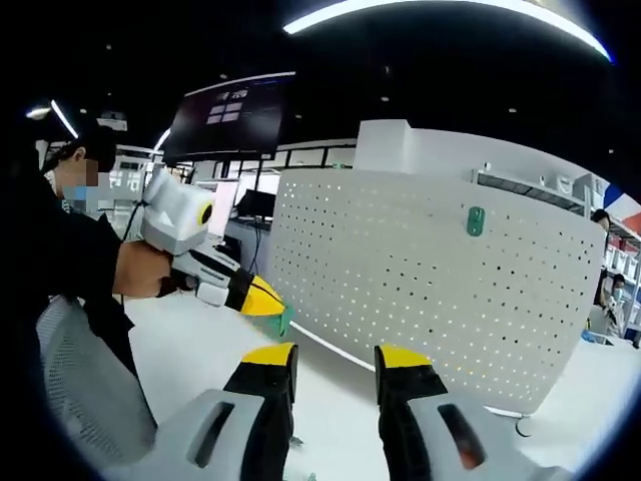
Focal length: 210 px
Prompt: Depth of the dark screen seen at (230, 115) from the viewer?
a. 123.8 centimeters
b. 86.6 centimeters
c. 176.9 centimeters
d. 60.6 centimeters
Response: d

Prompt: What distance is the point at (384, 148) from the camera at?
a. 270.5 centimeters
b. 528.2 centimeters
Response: a

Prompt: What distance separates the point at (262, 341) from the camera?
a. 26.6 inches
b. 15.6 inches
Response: b

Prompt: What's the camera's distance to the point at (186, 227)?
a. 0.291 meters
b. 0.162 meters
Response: b

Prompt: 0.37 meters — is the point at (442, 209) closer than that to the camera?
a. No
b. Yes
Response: b

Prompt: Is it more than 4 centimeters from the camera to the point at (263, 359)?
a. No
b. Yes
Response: b

